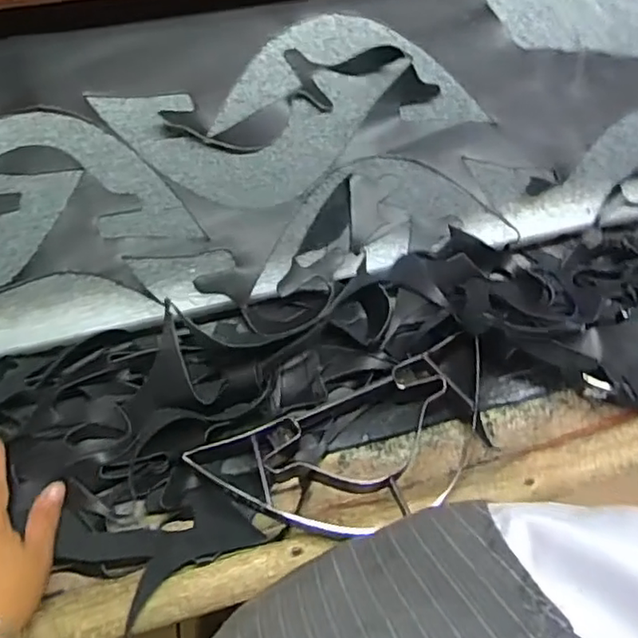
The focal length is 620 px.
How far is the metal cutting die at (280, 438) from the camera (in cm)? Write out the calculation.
Edges: (192, 469), (478, 342)
Real size ≈ 25.3 cm
Size in pixels = √((478 - 192)² + (469 - 342)²) = 313 px
Depth = focal length × real size / size in pixels = 620 × 25.3 / 313 = 50.1 cm
